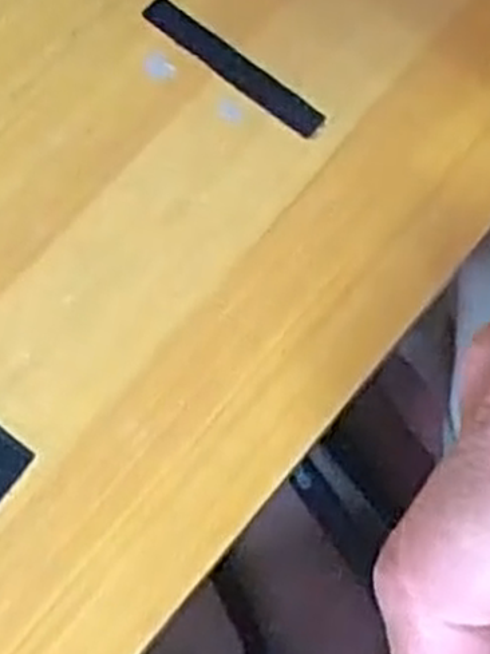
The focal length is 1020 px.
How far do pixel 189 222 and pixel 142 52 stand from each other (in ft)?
0.204

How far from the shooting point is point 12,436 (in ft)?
0.942

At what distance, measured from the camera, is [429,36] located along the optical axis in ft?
1.095

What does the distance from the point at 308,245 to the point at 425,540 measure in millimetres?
146

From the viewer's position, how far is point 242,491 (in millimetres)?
286

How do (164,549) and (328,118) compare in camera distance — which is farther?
(328,118)

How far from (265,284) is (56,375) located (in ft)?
0.222

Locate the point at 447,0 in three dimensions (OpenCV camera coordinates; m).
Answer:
(0.067, -0.109, 0.338)

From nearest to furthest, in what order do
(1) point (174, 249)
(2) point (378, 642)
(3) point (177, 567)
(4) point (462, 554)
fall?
(4) point (462, 554), (3) point (177, 567), (1) point (174, 249), (2) point (378, 642)

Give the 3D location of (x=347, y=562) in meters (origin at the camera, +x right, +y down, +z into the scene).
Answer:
(0.073, 0.170, 0.766)

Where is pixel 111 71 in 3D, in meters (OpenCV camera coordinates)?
(-0.044, -0.084, 0.329)

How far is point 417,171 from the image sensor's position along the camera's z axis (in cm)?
31.9

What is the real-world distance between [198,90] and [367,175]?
6.0 centimetres

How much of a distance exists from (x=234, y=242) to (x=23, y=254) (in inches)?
2.57

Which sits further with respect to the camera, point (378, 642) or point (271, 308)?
point (378, 642)

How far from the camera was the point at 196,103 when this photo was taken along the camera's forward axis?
322 mm

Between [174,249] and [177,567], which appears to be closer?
[177,567]

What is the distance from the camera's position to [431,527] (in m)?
0.177

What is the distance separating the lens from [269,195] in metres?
0.316

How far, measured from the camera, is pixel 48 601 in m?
0.277

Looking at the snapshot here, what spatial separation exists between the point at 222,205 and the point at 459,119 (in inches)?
3.17

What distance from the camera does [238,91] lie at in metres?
0.321

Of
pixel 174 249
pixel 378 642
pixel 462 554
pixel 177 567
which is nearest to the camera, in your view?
pixel 462 554
